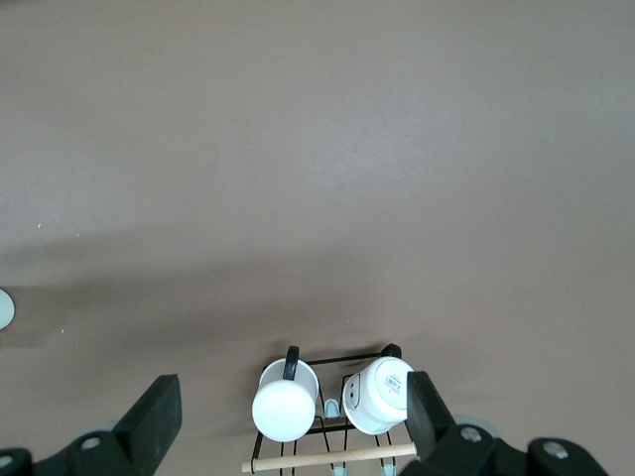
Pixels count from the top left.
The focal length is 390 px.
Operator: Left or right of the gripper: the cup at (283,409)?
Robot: Left.
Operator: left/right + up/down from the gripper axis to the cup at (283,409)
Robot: Left: 3.6cm; down: 20.8cm.
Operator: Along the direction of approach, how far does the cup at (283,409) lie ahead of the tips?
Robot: 33.0cm.
